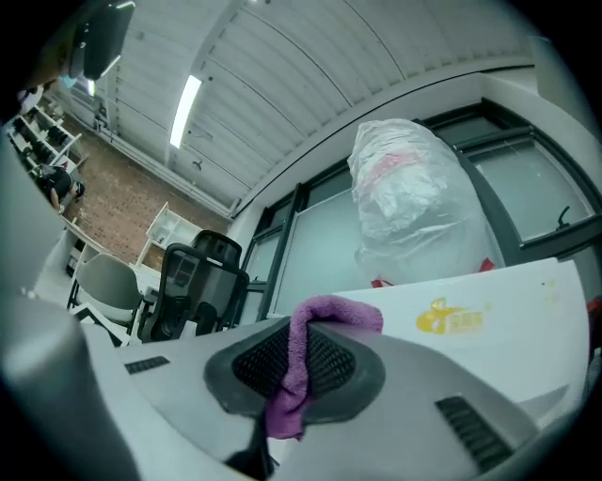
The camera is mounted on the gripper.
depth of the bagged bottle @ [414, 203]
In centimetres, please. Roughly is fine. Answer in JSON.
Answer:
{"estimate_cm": 17}
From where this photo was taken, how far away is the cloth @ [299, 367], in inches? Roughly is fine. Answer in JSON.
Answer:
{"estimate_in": 4}
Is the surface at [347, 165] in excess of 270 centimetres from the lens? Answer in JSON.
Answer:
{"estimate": false}
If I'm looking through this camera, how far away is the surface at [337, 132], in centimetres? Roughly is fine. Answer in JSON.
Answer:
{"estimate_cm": 136}
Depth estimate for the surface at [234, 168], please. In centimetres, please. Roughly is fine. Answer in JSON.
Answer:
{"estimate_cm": 225}
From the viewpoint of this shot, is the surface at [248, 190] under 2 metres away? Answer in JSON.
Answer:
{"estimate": false}
